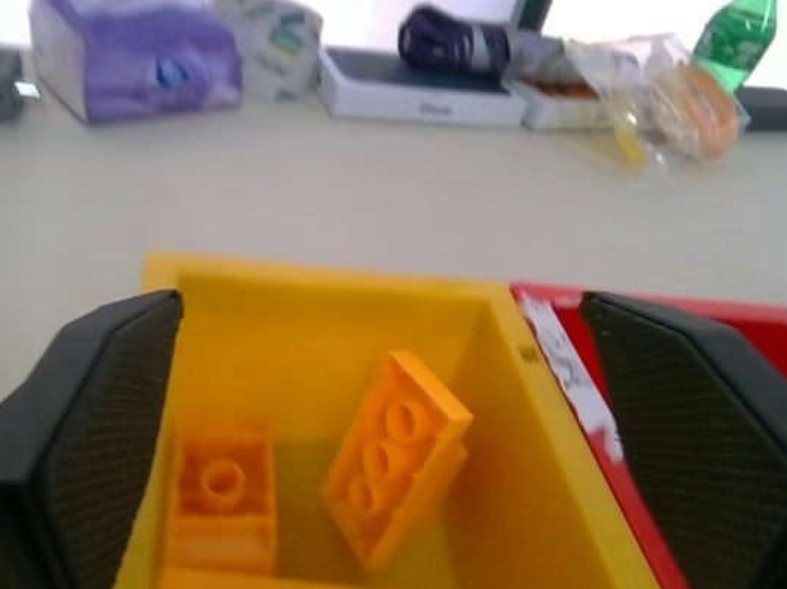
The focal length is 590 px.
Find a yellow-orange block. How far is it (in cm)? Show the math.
Position in the image: (394, 455)
Endpoints: (346, 437), (444, 491)
Size in pixels = √((444 − 346)² + (491 − 437)²) = 112 px
Real size ≈ 3.4 cm
Depth = focal length × real size ÷ size in pixels = 590 × 3.4 ÷ 112 = 17.9 cm
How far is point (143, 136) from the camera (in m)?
0.389
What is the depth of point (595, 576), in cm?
12.9
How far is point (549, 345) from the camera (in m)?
0.180
